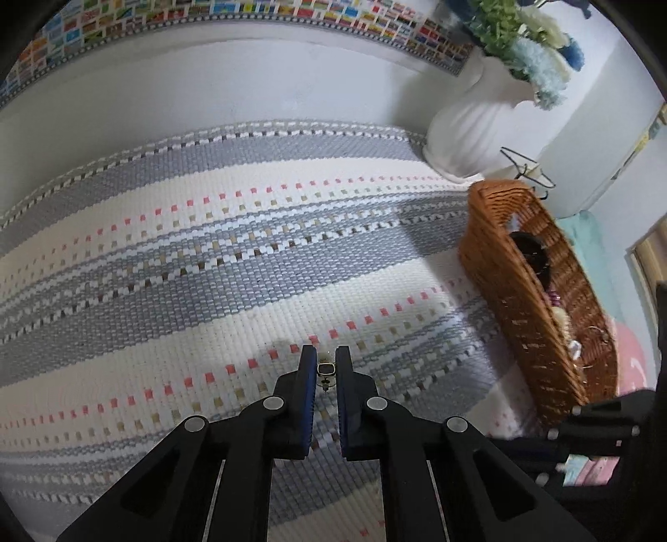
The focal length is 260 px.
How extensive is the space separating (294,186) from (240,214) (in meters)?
0.053

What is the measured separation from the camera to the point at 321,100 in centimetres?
22.7

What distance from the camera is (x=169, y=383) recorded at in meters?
0.114

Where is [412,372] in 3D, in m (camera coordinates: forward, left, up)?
(0.154, -0.055, -0.057)

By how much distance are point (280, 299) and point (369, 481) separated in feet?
0.403

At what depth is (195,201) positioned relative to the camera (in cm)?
16.6

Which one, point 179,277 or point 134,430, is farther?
point 179,277

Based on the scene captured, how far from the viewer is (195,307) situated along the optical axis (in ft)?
0.453

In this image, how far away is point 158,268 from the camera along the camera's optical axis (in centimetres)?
14.1

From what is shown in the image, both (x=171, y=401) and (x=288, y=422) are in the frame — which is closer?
(x=288, y=422)

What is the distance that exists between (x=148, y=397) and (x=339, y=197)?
202mm

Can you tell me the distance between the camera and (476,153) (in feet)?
0.763

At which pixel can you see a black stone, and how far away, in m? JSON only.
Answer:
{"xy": [326, 369], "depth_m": 0.133}

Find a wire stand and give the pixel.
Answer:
[527, 166]

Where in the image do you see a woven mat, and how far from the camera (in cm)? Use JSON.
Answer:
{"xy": [208, 249], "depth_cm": 15.6}

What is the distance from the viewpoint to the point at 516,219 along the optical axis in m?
0.243

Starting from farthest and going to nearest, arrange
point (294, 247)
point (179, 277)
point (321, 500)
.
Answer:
point (294, 247), point (179, 277), point (321, 500)

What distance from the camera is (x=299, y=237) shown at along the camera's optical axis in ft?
0.589

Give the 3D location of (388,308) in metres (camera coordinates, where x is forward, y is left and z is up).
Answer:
(0.172, -0.041, -0.016)

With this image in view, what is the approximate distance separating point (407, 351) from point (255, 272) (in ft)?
0.367
